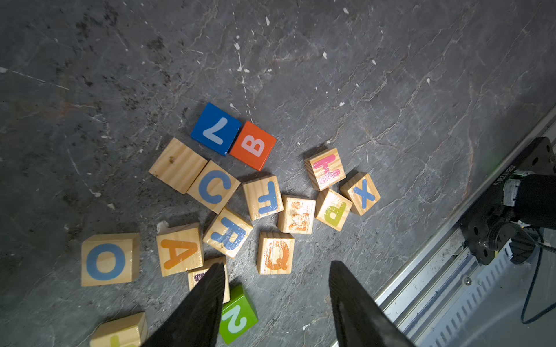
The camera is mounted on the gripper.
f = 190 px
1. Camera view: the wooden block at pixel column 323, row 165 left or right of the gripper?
I'd say right.
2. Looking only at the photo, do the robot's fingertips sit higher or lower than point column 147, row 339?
In the photo, the robot's fingertips appear higher than point column 147, row 339.
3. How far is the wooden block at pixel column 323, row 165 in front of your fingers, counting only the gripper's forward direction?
9.8 cm or so.
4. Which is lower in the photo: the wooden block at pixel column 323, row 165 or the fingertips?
In the photo, the fingertips appear lower than the wooden block at pixel column 323, row 165.
